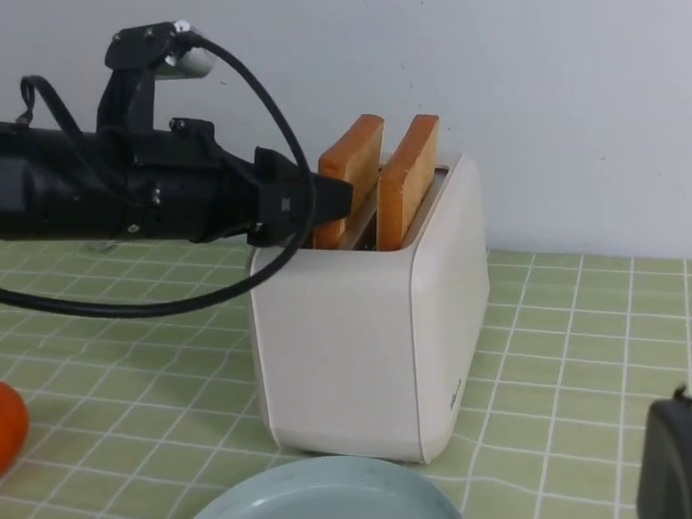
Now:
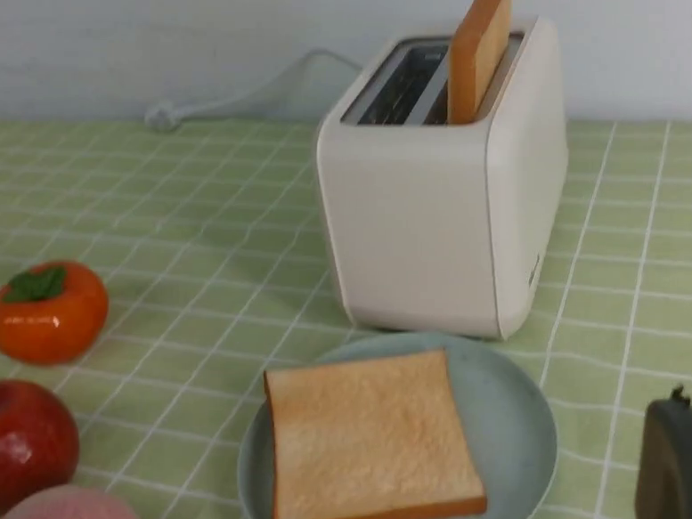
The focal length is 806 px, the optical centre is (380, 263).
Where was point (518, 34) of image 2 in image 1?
[443, 169]
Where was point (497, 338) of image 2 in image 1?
[420, 462]
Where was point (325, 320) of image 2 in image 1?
[250, 444]
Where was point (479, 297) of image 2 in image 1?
[402, 421]
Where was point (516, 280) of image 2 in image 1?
[437, 405]
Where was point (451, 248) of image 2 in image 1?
[374, 373]
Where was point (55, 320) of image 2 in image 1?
out of view
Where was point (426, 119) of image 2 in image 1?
[355, 245]
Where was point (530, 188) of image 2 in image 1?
[450, 316]
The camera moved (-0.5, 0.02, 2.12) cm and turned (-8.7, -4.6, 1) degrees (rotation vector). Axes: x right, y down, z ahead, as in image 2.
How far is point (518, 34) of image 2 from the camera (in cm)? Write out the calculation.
Match in image 1: (443, 169)
Lens distortion: small
Without the rotation = (443, 169) rotated by (8.7, 4.6, -1) degrees = (509, 38)
Disparity in x = 509 − 518 = -9 px, too small to triangulate
Depth by eye ≈ 56.5 cm
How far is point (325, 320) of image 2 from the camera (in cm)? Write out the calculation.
Match in image 1: (250, 444)
Lens distortion: small
Without the rotation = (250, 444) rotated by (8.7, 4.6, -1) degrees = (320, 319)
Disparity in x = 320 − 325 = -5 px, too small to triangulate
Depth by eye ≈ 60.7 cm
